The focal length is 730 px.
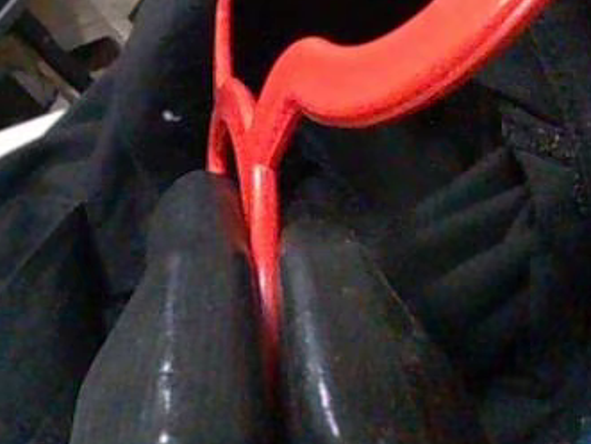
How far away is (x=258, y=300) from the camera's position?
73mm

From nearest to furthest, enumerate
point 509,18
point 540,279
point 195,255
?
point 509,18
point 195,255
point 540,279

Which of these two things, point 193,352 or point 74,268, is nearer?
point 193,352

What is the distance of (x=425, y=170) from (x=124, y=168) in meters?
0.07

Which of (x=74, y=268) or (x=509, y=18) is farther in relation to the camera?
(x=74, y=268)

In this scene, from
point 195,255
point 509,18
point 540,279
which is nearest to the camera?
point 509,18

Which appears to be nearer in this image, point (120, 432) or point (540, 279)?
point (120, 432)

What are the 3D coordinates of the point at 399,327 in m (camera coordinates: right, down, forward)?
(0.009, 0.009, 0.069)

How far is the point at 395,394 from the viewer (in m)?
0.06

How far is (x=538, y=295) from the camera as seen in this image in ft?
0.44

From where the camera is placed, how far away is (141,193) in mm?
166

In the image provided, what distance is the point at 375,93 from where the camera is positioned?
6.1 centimetres

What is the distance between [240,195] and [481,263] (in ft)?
0.23

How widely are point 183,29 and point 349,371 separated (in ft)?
0.32

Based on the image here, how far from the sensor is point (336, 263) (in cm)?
7.3

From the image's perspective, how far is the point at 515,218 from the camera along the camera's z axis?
5.58 inches

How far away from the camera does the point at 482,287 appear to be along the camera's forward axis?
0.465 feet

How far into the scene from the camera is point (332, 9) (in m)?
0.16

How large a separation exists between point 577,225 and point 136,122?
8.7 cm

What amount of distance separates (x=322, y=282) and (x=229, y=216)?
0.56 inches

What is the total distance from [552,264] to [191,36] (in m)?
0.08

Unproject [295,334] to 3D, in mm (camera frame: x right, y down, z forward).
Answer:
(0, 10, 69)

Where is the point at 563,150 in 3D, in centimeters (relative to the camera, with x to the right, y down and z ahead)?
(4.5, -1.2, 12.9)
